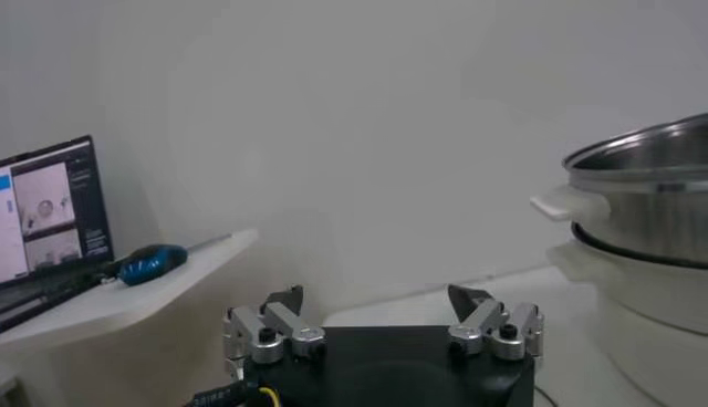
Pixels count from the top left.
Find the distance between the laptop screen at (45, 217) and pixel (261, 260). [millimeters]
417

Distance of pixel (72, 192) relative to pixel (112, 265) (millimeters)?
243

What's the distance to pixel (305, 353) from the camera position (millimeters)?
156

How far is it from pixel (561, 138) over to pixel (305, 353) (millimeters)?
620

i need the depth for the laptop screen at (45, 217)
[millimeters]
696

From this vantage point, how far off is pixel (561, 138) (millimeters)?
617

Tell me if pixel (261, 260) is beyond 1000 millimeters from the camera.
Nope.

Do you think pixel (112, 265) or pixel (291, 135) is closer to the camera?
pixel (112, 265)

